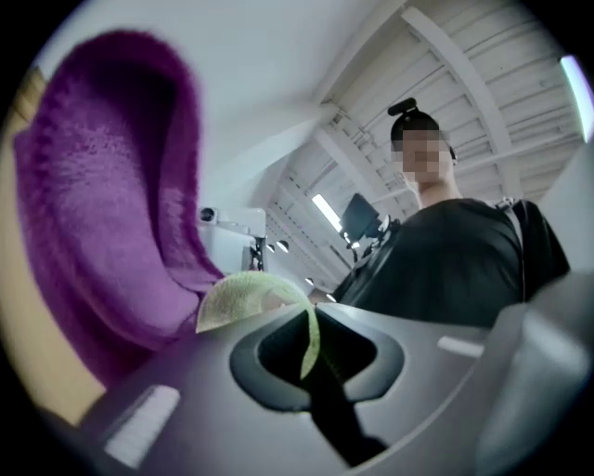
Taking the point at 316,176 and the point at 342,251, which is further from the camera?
the point at 342,251

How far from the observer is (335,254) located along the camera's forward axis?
3.82 m

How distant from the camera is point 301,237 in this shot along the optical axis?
13.865 ft

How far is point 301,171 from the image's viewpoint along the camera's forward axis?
8.799ft

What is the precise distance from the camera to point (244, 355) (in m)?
0.05

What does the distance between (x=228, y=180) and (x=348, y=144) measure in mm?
1481

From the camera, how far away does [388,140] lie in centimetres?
126.1

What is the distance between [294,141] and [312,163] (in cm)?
104.5

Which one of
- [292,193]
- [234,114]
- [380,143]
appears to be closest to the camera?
[234,114]

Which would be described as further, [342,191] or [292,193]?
[292,193]

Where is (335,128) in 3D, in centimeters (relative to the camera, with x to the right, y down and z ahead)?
(41.9, -137.4, 151.6)

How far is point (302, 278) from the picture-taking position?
176.42 inches

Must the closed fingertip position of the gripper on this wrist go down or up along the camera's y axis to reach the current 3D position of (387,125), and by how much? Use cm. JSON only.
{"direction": "up", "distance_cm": 123.6}

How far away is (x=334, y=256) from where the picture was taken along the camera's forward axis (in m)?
3.84

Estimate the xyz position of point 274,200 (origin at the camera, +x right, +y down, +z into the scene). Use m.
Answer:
(-0.864, -1.085, 4.139)

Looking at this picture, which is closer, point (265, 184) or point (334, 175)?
point (334, 175)

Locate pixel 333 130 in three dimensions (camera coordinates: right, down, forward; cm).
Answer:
(38.8, -132.7, 150.1)

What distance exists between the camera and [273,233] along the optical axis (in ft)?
14.22

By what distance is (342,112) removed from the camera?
4.334ft

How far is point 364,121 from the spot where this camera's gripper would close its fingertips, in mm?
1914

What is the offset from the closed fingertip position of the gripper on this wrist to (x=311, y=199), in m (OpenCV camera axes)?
(0.196, -0.916, 3.123)

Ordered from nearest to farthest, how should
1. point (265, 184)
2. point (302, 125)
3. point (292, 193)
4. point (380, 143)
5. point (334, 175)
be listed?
point (302, 125)
point (380, 143)
point (334, 175)
point (265, 184)
point (292, 193)

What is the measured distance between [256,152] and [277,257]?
11.793ft

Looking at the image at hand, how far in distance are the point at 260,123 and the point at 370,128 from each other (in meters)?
1.22

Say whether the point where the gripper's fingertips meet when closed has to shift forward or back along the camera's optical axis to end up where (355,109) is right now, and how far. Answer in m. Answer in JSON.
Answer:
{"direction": "forward", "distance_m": 1.089}

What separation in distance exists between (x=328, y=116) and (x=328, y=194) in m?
1.51

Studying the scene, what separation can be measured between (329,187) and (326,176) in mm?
232
